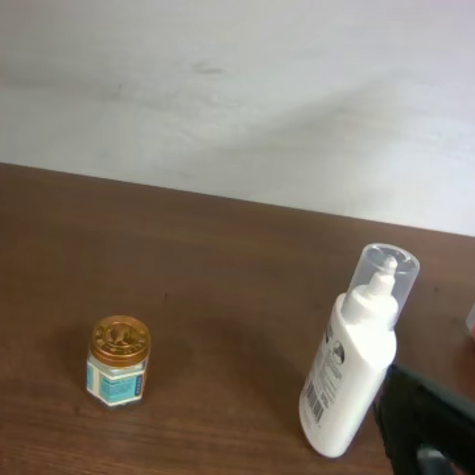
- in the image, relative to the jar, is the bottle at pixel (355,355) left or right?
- Right
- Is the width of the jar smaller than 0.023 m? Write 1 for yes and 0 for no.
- 0
